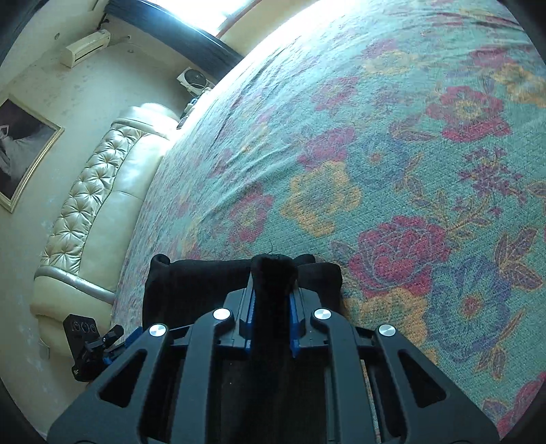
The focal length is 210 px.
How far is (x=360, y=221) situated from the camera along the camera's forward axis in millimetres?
152

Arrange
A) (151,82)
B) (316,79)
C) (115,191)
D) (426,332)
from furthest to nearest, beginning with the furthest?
1. (151,82)
2. (115,191)
3. (316,79)
4. (426,332)

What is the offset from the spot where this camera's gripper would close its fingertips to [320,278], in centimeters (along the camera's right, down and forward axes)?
(3.0, 0.1, 0.4)

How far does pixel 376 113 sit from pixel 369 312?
0.605ft

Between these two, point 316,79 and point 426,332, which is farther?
point 316,79

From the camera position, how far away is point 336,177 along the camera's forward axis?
0.606 feet

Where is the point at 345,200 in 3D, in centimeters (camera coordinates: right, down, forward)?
(6.0, -1.8, 17.0)

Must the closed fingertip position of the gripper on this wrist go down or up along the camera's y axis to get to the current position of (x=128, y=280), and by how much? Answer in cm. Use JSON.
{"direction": "down", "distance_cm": 22.5}

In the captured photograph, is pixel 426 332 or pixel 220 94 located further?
pixel 220 94

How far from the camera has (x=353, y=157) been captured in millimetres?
180

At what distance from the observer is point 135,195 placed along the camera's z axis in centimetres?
113.5

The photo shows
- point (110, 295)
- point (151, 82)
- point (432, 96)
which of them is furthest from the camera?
point (151, 82)

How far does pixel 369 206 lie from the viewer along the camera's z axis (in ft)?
0.494

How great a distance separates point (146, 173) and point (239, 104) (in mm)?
1055

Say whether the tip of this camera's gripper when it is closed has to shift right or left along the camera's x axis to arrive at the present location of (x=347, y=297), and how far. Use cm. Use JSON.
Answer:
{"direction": "right", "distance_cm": 5.1}

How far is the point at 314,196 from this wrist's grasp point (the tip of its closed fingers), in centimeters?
9.8

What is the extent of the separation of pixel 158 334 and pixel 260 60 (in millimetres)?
936

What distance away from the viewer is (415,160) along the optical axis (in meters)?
0.133

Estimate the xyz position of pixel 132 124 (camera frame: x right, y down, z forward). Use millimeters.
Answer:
(-1162, -796, 1302)

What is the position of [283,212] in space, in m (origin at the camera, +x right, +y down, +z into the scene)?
(0.010, -0.010, 0.220)

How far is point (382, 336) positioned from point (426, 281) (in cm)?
6.5

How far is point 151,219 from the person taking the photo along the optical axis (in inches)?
31.60

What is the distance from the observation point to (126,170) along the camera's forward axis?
1.164 m

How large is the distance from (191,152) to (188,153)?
0.157ft

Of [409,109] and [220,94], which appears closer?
[409,109]

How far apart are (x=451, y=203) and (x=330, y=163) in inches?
4.82

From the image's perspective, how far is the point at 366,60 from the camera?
220mm
